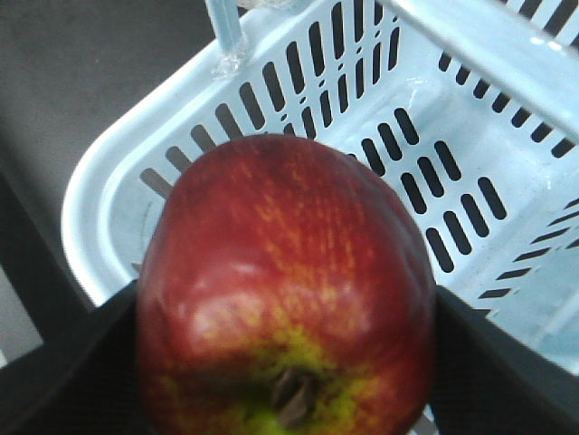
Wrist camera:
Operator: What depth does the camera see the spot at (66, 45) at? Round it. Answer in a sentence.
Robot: Along the camera's viewing axis, the spot at (66, 45) is 16 in out.
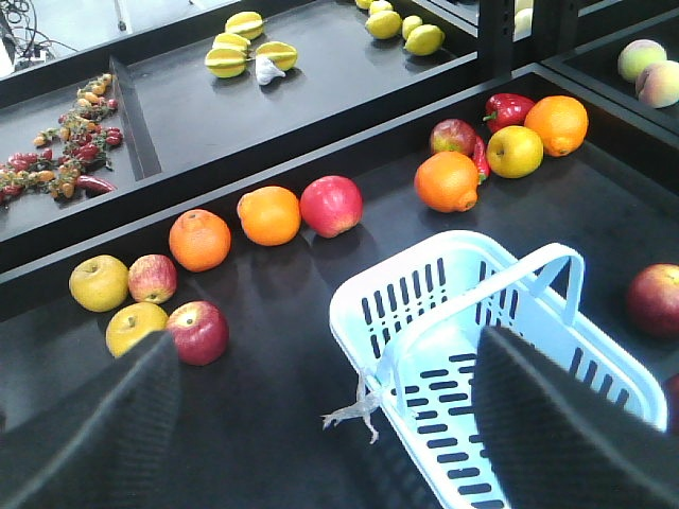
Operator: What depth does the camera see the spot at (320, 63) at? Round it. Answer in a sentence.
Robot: Along the camera's viewing axis, the spot at (320, 63) is 49 in out.
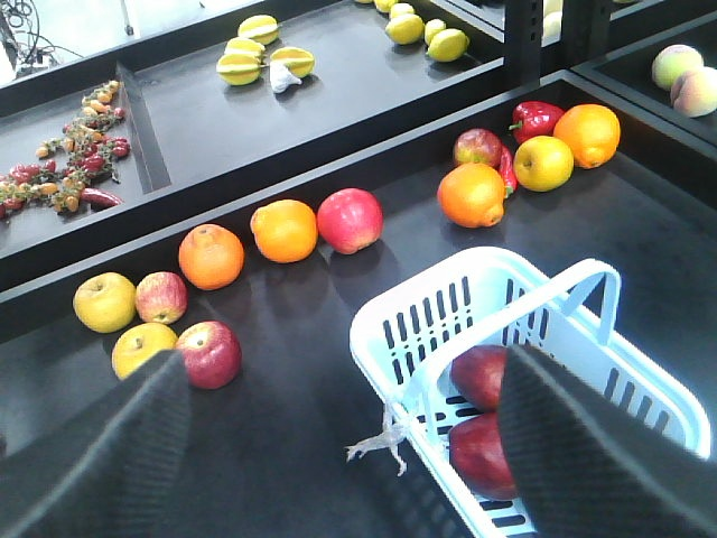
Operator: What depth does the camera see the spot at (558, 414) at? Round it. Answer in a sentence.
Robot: Along the camera's viewing axis, the spot at (558, 414) is 4 in out.
